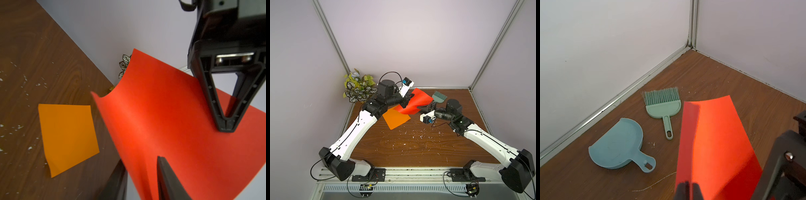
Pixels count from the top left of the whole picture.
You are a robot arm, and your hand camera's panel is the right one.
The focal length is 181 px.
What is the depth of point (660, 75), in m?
0.727
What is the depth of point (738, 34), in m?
0.709
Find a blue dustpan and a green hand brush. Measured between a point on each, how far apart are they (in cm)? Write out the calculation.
Blue dustpan: at (620, 146), depth ~ 51.7 cm
Green hand brush: at (663, 103), depth ~ 61.7 cm
Gap in the image plane ~ 14.9 cm
Depth gap = 61.7 - 51.7 = 10.0 cm
Total distance = sqrt(gap in the image plane**2 + depth gap**2) = sqrt(14.9**2 + 10.0**2) = 17.9 cm
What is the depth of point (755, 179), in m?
0.153
